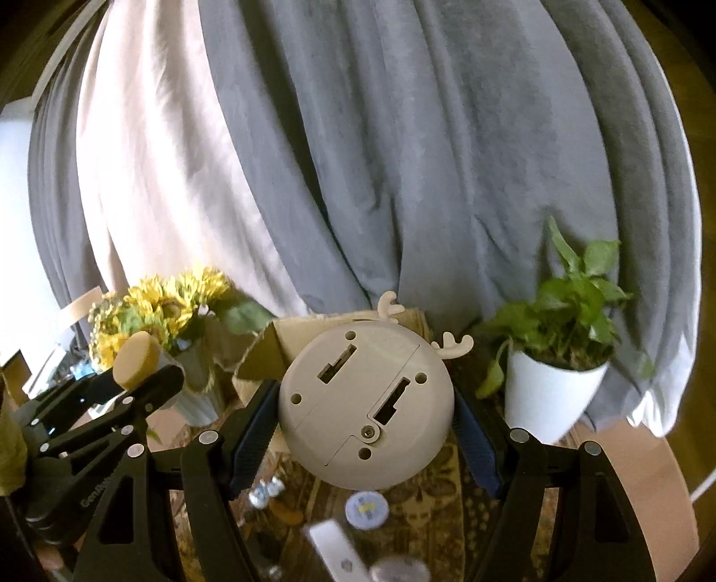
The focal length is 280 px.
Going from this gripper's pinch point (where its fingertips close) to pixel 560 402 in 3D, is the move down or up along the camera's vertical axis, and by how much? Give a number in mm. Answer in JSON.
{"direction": "down", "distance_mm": 67}

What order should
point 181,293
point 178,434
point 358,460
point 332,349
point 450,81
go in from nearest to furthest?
point 358,460 < point 332,349 < point 450,81 < point 181,293 < point 178,434

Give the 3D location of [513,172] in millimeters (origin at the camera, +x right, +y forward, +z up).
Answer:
(185, 269, 165)

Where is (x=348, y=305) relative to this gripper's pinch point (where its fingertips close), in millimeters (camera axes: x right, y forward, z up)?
(-22, 284, 39)

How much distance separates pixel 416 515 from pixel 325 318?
29.3 cm

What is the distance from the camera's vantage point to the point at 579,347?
23.5 centimetres

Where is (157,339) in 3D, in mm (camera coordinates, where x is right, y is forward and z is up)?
(-255, 273, -40)

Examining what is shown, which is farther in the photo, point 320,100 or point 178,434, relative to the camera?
point 178,434

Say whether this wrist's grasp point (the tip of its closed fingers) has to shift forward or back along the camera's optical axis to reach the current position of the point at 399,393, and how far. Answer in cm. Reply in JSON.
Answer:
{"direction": "back", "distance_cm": 3.7}

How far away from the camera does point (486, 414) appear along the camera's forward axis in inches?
3.18

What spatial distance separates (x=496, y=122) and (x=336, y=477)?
377mm

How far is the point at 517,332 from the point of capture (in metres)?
0.248

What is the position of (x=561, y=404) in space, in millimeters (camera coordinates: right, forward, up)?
(222, 233, -109)

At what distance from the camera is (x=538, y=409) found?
0.833ft

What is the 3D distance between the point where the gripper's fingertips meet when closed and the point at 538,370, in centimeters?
21.0

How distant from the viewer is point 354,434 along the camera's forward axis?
85 mm

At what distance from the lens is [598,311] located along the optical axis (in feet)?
0.587

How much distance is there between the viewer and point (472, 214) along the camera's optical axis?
382mm

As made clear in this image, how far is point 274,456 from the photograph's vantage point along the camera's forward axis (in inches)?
13.54

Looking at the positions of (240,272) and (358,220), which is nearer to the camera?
(358,220)

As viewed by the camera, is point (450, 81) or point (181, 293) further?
point (181, 293)

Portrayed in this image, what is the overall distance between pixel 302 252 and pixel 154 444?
1.469 feet

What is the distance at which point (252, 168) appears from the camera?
331 mm

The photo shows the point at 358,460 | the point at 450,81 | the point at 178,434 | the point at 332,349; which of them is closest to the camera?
the point at 358,460

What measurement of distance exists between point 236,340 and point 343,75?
0.490 meters

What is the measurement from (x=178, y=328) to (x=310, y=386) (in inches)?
11.75

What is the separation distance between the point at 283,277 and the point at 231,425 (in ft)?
1.432
